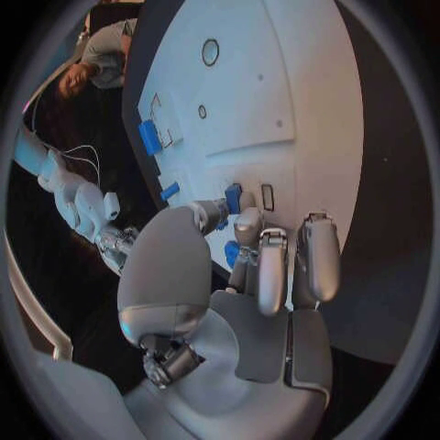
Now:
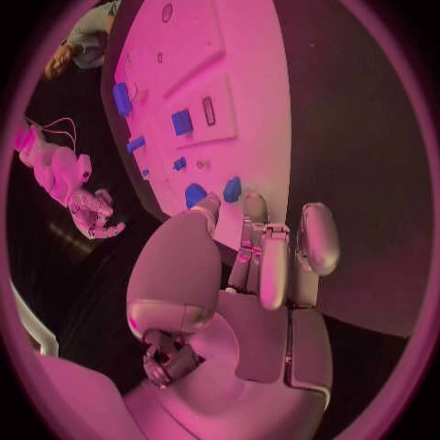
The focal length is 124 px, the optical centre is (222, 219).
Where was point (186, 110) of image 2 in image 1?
[238, 185]
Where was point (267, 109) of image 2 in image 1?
[329, 213]
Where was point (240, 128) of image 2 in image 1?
[299, 220]
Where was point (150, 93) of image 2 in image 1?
[187, 145]
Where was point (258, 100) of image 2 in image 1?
[323, 202]
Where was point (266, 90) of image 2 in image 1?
[333, 195]
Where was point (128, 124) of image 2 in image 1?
[157, 162]
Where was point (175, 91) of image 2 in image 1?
[223, 156]
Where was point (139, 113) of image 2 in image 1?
[172, 158]
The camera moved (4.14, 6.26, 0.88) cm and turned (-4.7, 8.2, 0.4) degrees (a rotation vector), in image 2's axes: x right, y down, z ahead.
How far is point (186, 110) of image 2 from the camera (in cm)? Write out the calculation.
Match in image 1: (238, 185)
Lens distortion: too large to triangulate
Depth ~ 12.2 cm
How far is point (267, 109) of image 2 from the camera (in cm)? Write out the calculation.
Match in image 1: (329, 213)
Lens distortion: too large to triangulate
Depth ~ 8.6 cm
